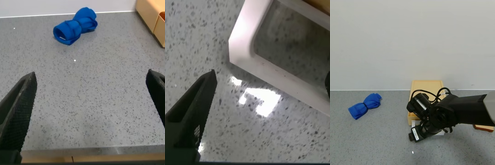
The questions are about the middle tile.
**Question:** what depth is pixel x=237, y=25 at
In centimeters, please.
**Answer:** 10.2 cm

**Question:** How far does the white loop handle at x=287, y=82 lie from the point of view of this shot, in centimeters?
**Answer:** 11.3 cm

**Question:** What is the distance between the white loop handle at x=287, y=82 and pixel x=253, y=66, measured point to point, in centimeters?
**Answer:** 2.9 cm

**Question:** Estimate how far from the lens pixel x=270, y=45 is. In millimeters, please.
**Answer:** 136 mm

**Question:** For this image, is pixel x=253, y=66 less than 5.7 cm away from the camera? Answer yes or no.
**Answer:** no

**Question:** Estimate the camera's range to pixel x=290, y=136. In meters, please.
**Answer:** 0.163 m

